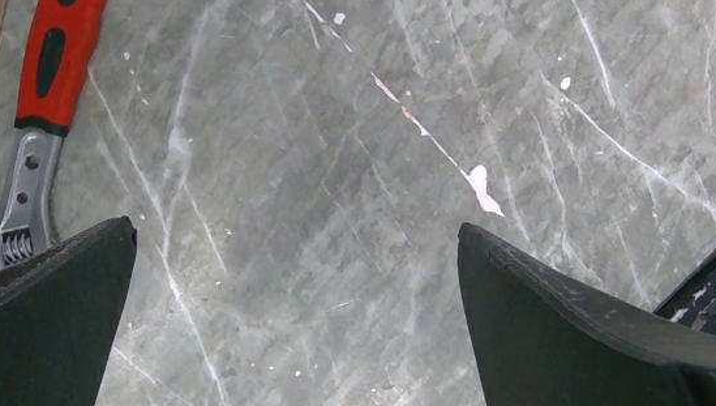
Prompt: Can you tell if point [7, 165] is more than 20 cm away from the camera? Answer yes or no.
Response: Yes

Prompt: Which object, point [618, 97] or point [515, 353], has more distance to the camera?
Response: Point [618, 97]

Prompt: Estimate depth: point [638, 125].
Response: About 35.2 cm

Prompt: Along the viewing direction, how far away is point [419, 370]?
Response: About 33.4 cm

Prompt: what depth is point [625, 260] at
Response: About 34.9 cm

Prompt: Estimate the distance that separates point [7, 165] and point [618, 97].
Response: About 36.6 cm

